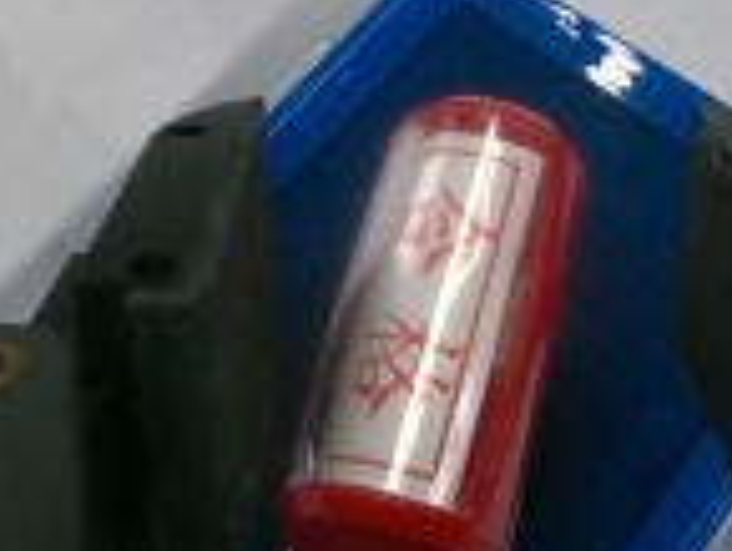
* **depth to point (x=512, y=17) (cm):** 17
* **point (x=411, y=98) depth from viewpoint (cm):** 16
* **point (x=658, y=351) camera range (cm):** 14
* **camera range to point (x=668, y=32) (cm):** 18
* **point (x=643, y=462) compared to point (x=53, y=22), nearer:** point (x=643, y=462)
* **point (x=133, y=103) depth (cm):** 18
